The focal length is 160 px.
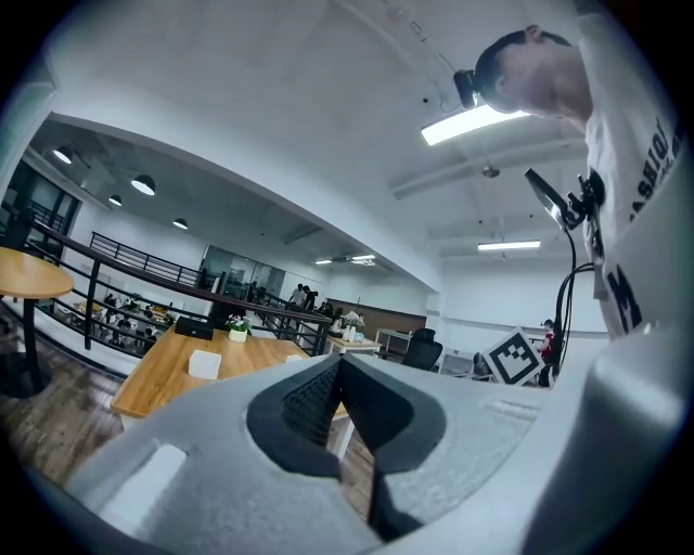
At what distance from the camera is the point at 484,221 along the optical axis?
9.500ft

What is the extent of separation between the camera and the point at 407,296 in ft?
17.25

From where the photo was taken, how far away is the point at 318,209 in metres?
1.94

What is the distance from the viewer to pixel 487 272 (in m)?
3.65

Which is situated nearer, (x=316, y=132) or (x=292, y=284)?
(x=316, y=132)

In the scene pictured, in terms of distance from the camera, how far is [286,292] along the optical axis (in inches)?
260.39

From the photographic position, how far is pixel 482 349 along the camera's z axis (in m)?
3.32

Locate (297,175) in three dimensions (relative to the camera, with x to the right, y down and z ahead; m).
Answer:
(-0.557, -1.212, 1.764)

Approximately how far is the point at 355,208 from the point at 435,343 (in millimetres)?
2093

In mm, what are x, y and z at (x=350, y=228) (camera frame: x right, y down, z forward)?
(98, -670, 2274)

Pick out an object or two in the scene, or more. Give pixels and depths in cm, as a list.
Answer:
- container (204,364): 52.8 cm

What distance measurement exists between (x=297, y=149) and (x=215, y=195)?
4.47 metres

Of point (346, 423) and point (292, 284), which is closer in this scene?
point (346, 423)

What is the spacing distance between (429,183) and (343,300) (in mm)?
5333

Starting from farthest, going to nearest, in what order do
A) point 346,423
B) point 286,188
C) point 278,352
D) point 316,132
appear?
point 316,132
point 286,188
point 278,352
point 346,423

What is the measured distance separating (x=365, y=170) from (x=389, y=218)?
3.150ft

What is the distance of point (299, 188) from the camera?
70.28 inches

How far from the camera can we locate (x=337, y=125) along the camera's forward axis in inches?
77.61
